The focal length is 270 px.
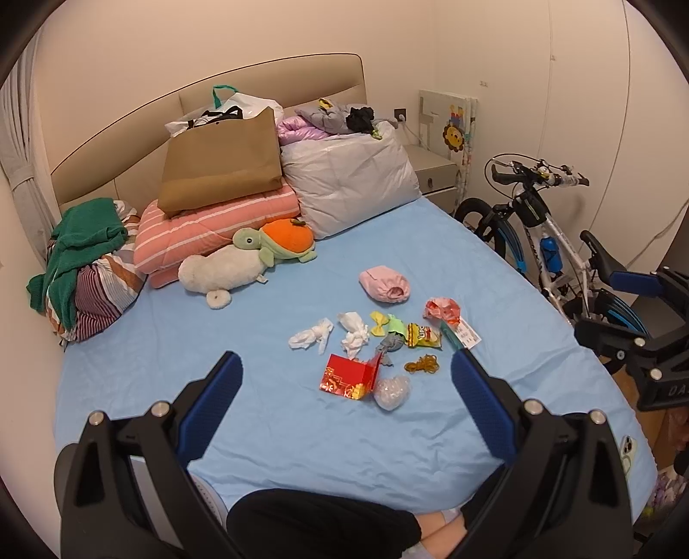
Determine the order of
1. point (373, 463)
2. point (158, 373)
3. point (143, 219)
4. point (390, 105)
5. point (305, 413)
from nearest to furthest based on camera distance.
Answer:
point (373, 463), point (305, 413), point (158, 373), point (143, 219), point (390, 105)

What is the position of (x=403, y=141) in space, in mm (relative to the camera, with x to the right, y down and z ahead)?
(371, -918, 1540)

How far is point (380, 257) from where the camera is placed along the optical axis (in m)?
0.802

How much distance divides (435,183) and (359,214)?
750 millimetres

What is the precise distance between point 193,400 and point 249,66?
1308 millimetres

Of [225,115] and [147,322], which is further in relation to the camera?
[225,115]

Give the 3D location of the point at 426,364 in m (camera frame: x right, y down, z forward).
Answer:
(0.173, 0.183, 0.537)

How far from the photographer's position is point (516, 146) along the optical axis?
1.030 meters

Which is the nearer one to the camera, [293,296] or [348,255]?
[293,296]

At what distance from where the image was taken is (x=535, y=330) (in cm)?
56.6

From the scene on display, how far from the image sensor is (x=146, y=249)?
67.2cm

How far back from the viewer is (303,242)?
0.800 m

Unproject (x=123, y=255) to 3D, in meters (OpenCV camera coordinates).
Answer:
(-0.830, -0.095, 0.719)

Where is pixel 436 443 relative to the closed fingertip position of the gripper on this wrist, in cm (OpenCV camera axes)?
(17.6, 28.5, 29.6)

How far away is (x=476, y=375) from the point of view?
90 mm

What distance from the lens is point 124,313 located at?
0.721 meters

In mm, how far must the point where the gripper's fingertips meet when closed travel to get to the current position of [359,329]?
484

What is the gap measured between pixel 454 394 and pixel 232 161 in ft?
2.891

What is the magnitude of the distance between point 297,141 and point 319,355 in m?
0.691

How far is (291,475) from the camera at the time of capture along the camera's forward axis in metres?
0.397

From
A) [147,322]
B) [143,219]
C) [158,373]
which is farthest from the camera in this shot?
[143,219]

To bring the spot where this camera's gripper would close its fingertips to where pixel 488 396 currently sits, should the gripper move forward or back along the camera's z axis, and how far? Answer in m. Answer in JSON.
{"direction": "back", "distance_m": 0.052}

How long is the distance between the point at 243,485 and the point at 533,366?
2.272 ft

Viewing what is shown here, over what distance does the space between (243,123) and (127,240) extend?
624 mm

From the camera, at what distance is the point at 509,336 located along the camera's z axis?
0.567 meters

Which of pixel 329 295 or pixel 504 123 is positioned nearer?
pixel 329 295

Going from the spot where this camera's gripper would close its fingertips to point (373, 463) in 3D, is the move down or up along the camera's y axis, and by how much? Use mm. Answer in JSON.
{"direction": "down", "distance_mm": 312}
